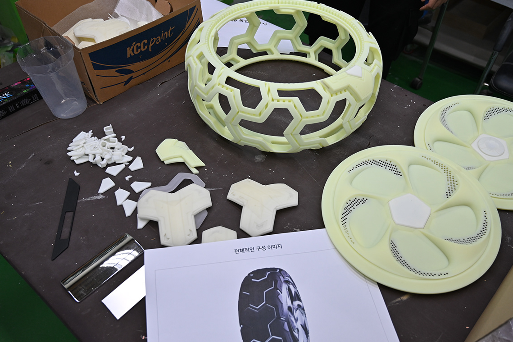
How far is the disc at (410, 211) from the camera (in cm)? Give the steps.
Edge pixels: (322, 219), (500, 219)
Actual span: about 37.8 cm
Span in pixels = 500 - 322 = 178 px
Focal length: about 420 px
Depth = focal length * actual span / span in pixels = 420 * 37.8 / 178 = 89.2 cm
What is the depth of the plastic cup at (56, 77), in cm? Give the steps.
Edge pixels: (41, 37), (63, 118)
Actual span: about 20.8 cm
Span in pixels = sqrt((63 - 41)^2 + (118 - 37)^2) = 84 px
Depth = focal length * actual span / span in pixels = 420 * 20.8 / 84 = 104.0 cm
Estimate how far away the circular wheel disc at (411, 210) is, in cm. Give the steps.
Edge pixels: (323, 219), (500, 220)
Actual span: about 37.6 cm
Span in pixels = sqrt((500 - 323)^2 + (220 - 219)^2) = 177 px
Depth = focal length * actual span / span in pixels = 420 * 37.6 / 177 = 89.2 cm
